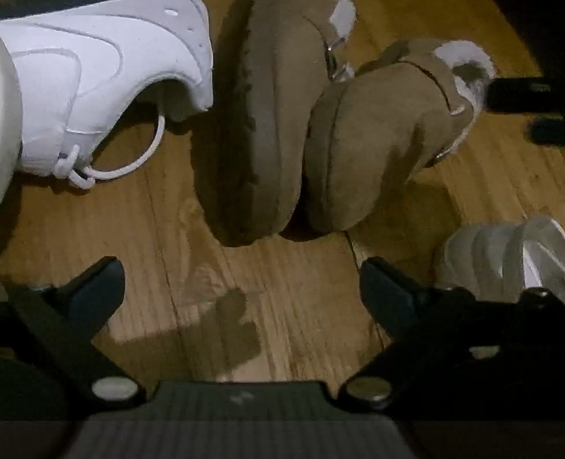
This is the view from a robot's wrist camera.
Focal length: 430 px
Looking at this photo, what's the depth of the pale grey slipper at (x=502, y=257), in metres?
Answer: 0.295 m
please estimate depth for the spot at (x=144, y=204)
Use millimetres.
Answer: 275 mm
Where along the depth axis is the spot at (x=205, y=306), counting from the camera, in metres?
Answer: 0.268 m
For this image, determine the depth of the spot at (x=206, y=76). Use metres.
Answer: 0.254 m
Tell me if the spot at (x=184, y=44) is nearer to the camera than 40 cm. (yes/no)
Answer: yes
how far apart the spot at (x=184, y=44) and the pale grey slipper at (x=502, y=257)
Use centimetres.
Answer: 26.7 cm
